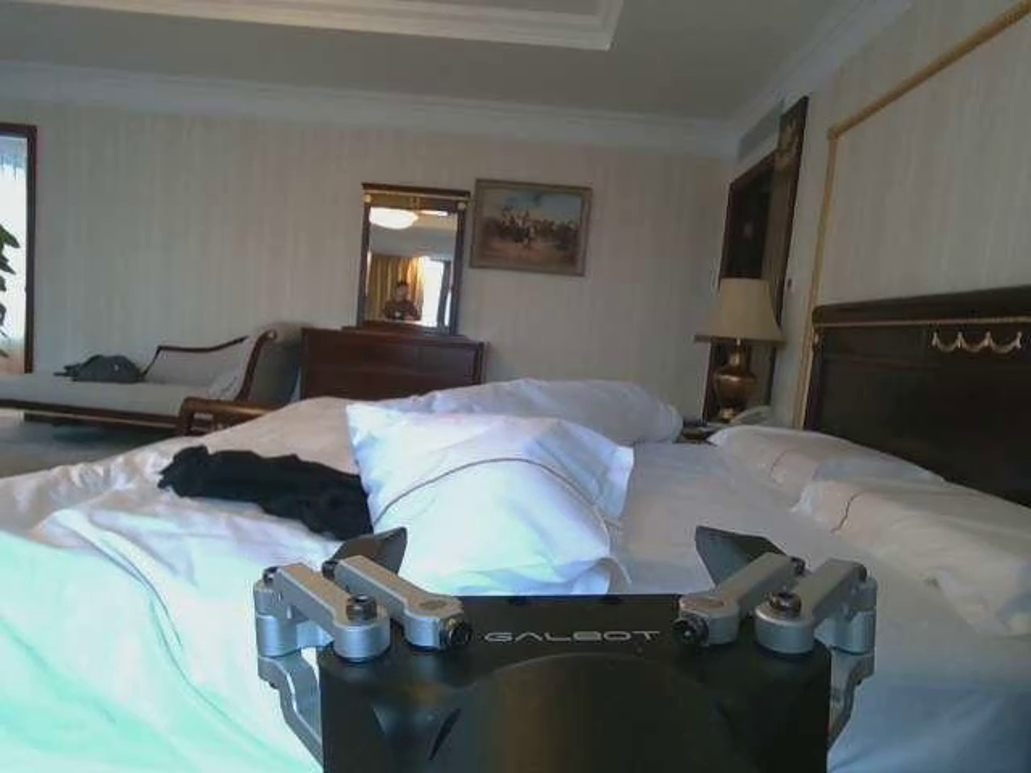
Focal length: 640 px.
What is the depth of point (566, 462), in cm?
93.0
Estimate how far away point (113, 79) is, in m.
4.097
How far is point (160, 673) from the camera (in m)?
0.812
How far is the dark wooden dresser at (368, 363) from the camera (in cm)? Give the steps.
Actual size ~ 109.1 cm
Edges: (302, 363), (482, 363)
Size in pixels = 482 - 302 = 180 px
Depth = focal length * actual size / size in pixels = 640 * 109.1 / 180 = 387.9 cm
